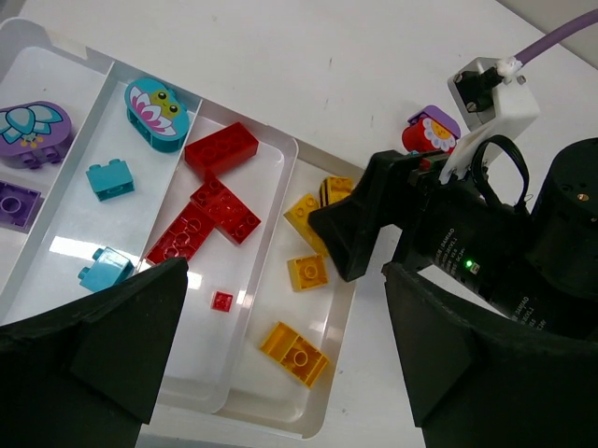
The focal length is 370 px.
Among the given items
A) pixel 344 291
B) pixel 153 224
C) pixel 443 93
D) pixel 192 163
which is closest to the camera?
pixel 153 224

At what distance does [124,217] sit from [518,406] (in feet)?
1.087

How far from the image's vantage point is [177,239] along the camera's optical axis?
32.2 cm

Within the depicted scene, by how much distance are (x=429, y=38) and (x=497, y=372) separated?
0.568m

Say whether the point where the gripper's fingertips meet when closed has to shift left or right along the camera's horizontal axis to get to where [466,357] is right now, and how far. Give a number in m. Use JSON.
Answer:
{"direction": "right", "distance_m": 0.041}

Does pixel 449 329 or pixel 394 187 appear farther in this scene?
pixel 394 187

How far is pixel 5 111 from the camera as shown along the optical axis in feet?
0.920

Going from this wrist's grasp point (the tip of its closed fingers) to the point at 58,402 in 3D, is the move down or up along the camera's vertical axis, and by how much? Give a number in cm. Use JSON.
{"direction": "down", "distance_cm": 1.8}

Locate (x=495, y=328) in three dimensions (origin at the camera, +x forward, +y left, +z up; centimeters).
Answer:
(7.9, -4.3, -2.2)

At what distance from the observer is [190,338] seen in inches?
13.03

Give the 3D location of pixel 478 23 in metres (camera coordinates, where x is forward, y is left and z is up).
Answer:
(0.573, -0.284, 0.322)

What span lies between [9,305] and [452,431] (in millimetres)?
330

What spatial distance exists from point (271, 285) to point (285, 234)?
5.4 cm

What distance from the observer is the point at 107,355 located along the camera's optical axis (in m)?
0.090

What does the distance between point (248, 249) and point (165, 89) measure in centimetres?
16.7

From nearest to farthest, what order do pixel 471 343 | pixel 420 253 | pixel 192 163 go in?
pixel 471 343
pixel 420 253
pixel 192 163

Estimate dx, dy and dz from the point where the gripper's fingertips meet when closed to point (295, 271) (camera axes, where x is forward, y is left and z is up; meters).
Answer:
(0.210, -0.003, -0.026)

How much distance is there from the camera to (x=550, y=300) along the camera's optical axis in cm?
19.0

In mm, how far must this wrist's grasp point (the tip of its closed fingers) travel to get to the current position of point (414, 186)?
122

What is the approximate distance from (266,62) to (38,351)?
1.339 feet

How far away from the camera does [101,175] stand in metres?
0.298

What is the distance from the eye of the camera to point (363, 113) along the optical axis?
454 mm

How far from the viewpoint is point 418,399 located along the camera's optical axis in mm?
107

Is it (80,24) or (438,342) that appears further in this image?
(80,24)

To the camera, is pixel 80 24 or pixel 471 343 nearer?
pixel 471 343

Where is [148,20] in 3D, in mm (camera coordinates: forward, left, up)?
(372, 154, 213)

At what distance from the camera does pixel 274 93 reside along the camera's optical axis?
0.412 meters
